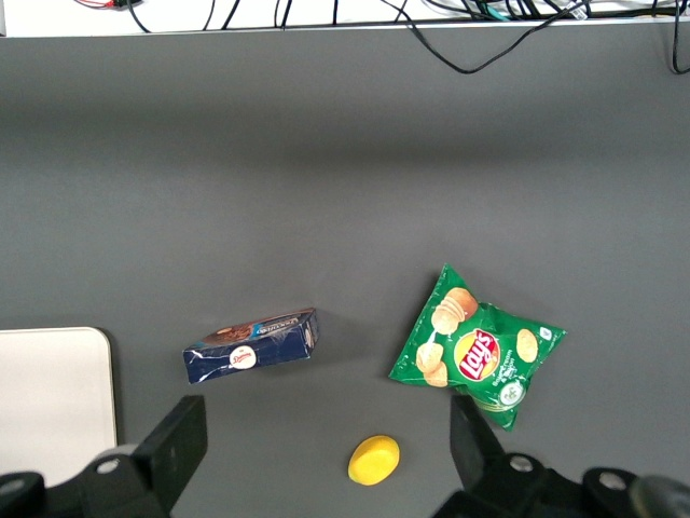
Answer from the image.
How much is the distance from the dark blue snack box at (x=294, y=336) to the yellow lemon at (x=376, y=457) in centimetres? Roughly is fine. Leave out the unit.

24

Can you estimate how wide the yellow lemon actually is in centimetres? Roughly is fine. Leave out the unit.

6

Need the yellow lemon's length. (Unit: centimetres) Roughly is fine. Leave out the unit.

8

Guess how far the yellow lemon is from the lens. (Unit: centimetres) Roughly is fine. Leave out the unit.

61

